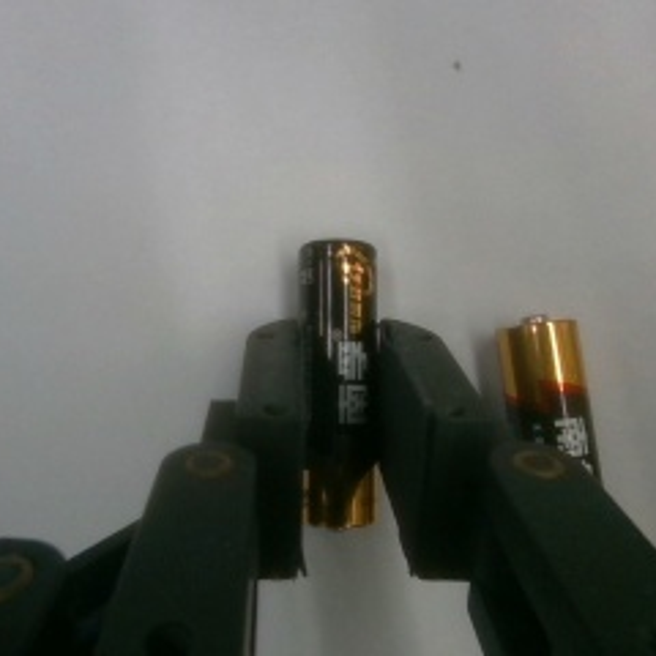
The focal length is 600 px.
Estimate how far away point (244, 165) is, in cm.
11.5
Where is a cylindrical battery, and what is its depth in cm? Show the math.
Position in the image: (337, 261)
Opposite edges: (338, 241), (338, 528)
Apparent span = 528 - 241 = 287 px
Physical span ≈ 4.2 cm
Depth = focal length · physical span / apparent span = 600 · 4.2 / 287 = 8.8 cm
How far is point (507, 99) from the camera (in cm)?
11.9
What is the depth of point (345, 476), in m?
0.087
